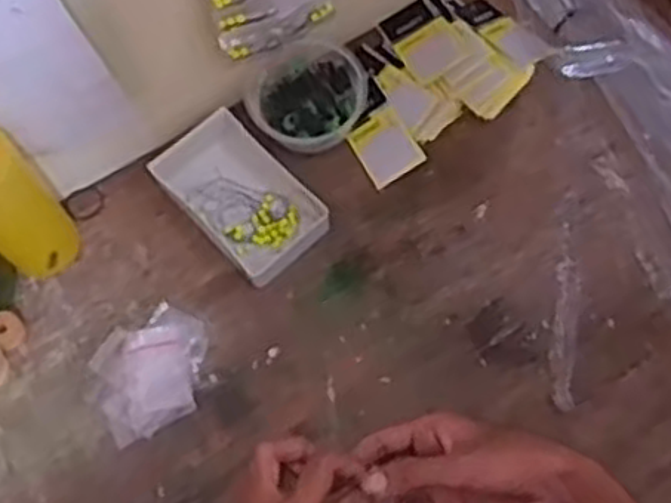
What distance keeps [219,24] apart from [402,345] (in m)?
0.294

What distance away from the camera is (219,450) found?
77.3cm

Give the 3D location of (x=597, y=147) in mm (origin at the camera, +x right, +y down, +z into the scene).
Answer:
(232, -92, 830)

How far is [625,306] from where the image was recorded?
0.786 meters

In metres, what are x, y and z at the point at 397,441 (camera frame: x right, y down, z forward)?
(0.041, 0.123, 0.634)

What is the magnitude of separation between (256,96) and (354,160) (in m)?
0.100

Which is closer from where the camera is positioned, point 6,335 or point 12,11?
point 12,11

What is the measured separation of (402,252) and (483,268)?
7.0cm

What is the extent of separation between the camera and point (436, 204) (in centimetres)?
82.5

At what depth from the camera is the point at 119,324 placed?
2.620 feet

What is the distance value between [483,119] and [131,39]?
1.025 feet

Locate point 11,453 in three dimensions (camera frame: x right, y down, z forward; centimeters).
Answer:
(-24.6, 15.3, 77.6)

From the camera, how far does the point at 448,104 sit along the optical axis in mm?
832

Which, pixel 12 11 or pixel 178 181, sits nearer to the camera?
pixel 12 11

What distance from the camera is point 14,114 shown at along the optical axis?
686 mm

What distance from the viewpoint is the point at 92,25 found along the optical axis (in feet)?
2.185

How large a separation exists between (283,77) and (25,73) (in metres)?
0.254

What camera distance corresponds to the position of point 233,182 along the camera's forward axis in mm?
839

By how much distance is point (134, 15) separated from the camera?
27.12 inches

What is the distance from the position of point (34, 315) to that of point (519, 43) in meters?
0.477

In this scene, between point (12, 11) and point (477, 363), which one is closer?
point (12, 11)
